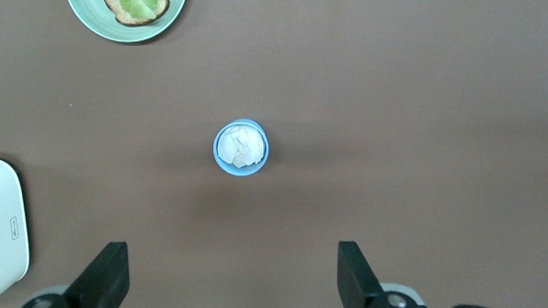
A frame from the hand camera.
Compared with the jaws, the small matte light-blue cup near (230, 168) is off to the left.
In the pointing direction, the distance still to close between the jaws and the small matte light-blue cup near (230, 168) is 36 centimetres.
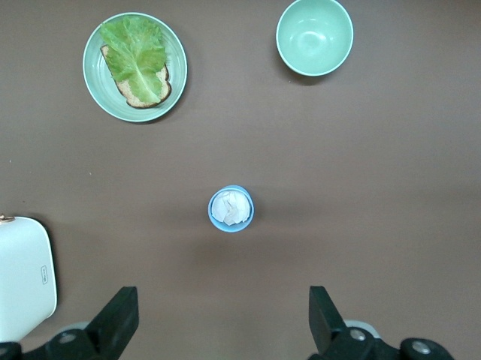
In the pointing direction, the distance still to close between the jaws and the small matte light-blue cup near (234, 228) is 35 centimetres.
